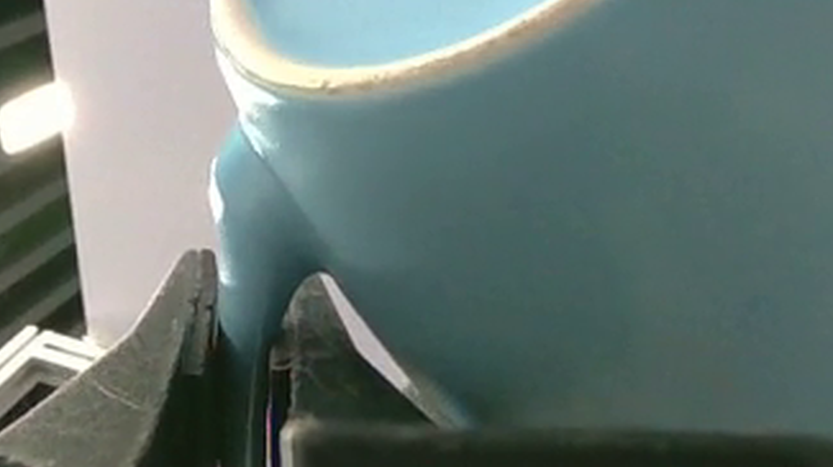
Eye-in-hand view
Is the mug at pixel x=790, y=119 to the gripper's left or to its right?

right

